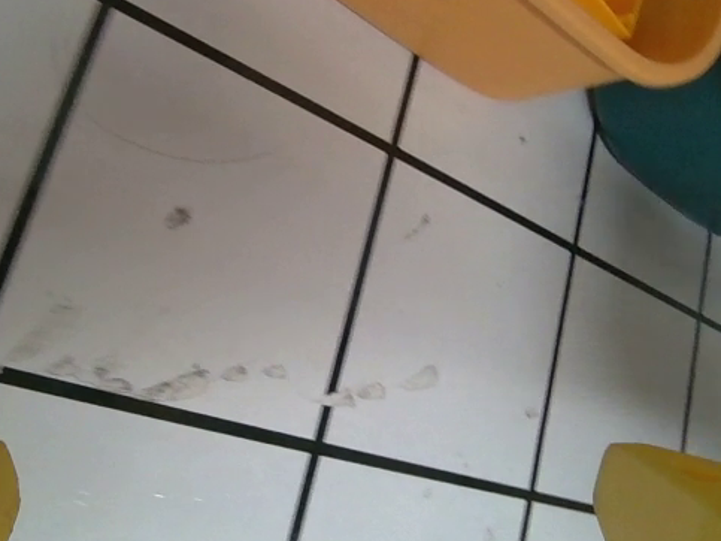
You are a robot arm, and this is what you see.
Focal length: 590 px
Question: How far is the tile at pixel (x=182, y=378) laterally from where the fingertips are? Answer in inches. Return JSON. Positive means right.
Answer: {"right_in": -1.3}

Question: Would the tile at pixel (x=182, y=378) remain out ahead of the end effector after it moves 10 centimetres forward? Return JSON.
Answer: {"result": false}

